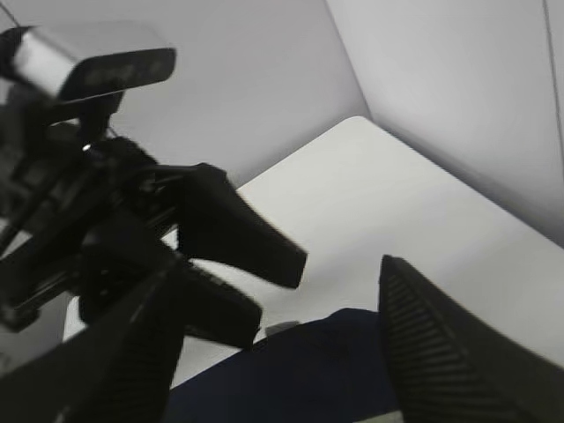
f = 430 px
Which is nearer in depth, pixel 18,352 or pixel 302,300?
Pixel 302,300
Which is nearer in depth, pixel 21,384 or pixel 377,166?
Pixel 21,384
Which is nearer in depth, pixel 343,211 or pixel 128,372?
Pixel 128,372
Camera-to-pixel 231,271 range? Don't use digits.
Six hundred twenty-six millimetres
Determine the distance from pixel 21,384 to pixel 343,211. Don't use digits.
Five hundred fifty-nine millimetres
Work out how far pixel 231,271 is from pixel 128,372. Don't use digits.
Five hundred fifty-five millimetres
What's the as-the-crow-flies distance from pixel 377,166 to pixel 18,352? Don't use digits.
Seven hundred thirty-three millimetres
